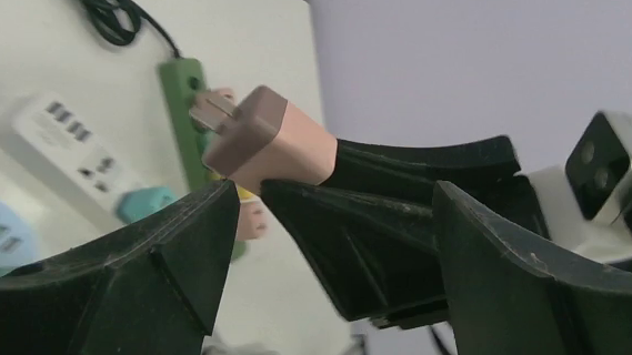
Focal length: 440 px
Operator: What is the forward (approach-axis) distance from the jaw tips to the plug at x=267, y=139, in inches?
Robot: 1.0
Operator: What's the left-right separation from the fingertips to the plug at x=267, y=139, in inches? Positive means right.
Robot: -1.1
